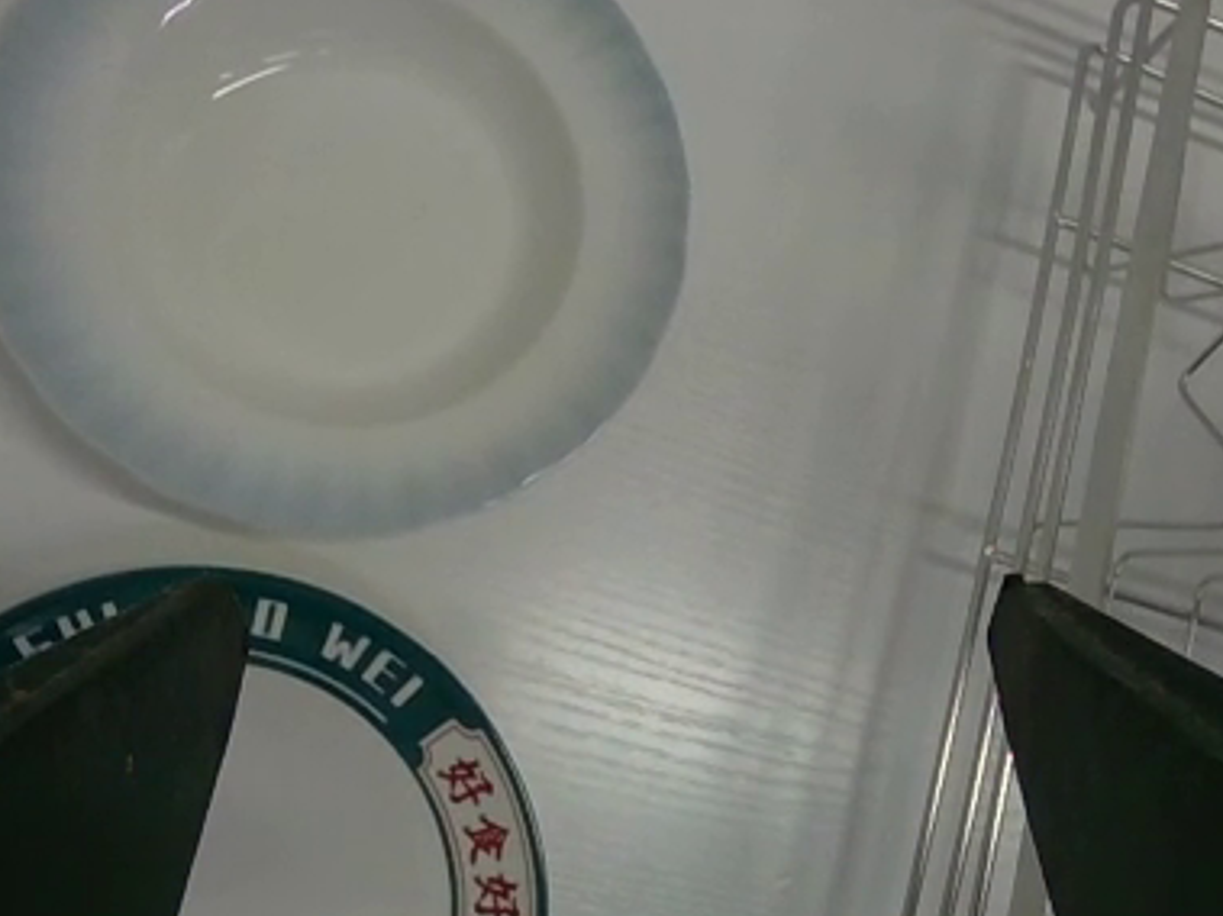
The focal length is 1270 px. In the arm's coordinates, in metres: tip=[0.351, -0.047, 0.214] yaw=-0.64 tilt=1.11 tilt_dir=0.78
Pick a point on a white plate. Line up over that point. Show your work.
White plate: at (321, 198)
Going straight down, the gripper lands at: (437, 677)
Gap right in the image ≈ -0.035 m
Gap up in the image ≈ 0.129 m
Image right, in the arm's axes = (cos(yaw), sin(yaw)) = (cos(-0.64), sin(-0.64)) = (0.802, -0.597)
Image up, in the arm's axes = (-sin(yaw), cos(yaw)) = (0.597, 0.802)
Move = gap right × image right + gap up × image up = -0.035 × (0.802, -0.597) + 0.129 × (0.597, 0.802) = (0.049, 0.124) m
Target = tip + move = (0.351, -0.047) + (0.049, 0.124) = (0.400, 0.077) m
Distance to move = √(0.049² + 0.124²) = 0.133 m
Lined up to begin with (within 0.02 m)? 0.133 ≥ 0.02, so no
